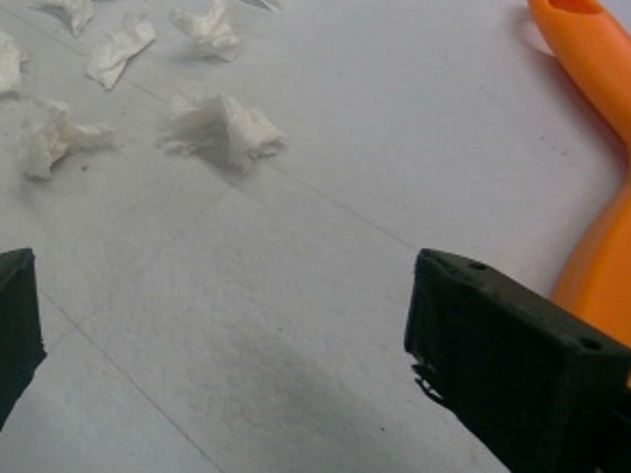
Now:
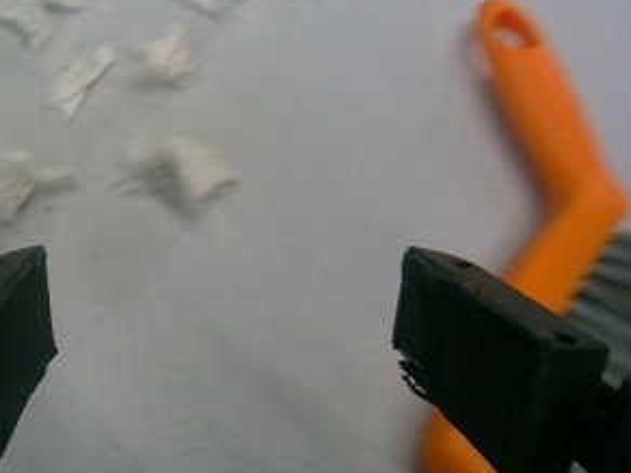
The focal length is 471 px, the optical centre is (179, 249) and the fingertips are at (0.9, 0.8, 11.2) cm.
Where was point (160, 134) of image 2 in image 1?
[206, 90]
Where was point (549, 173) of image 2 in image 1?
[627, 130]
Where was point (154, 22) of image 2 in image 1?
[197, 5]
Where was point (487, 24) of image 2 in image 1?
out of view
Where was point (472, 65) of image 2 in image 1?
[526, 41]
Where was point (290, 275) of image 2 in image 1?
[348, 232]
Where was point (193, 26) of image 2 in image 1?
[236, 8]
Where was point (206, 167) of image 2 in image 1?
[253, 124]
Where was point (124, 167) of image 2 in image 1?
[166, 127]
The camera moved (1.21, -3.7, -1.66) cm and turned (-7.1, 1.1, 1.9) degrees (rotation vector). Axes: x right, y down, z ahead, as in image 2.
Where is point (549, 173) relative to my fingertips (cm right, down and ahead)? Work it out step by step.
Match in image 1: (627, 130)
Lens distortion: small
Without the rotation = (627, 130) rotated by (7.1, -1.1, -1.9) degrees = (623, 53)
Shift in y = 53 - 173 = -120 px
Pixels from centre = 53 - 249 = -196 px
Depth = (focal length * move down - pixels from centre * move ahead) / shift = (471 * (-3.7) - (-196) * (-1.66)) / (-120) = (-1742.7 - 325.36) / (-120) = -2068.06 / (-120) = 17.2 cm
Right of the camera ~ 13.7 cm
Down from the camera ~ -2.8 cm
Offset = (right, down, depth) - fingertips = (13.7, -2.8, 17.2) - (0.9, 0.8, 11.2) = (12.8, -3.6, 6.0) cm
Between the fingers? no
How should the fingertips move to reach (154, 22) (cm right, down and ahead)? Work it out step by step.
Match in image 1: (197, 5)
Lens distortion: small
Without the rotation = (197, 5) rotated by (7.1, -1.1, -1.9) degrees = (179, -75)
Shift in y = -75 - 22 = -97 px
Pixels from centre = -75 - 249 = -324 px
Depth = (focal length * move down - pixels from centre * move ahead) / shift = (471 * (-3.7) - (-324) * (-1.66)) / (-97) = (-1742.7 - 537.84) / (-97) = -2280.54 / (-97) = 23.5 cm
Right of the camera = (x - centre x) * depth / focal length = (154 - 179) * 23.5 / 471 = -1.2 cm
Down from the camera = (y - centre y) * depth / focal length = (22 - 249) * 23.5 / 471 = -11.3 cm
Offset = (right, down, depth) - fingertips = (-1.2, -11.3, 23.5) - (0.9, 0.8, 11.2) = (-2.1, -12.1, 12.3) cm
Between the fingers? no
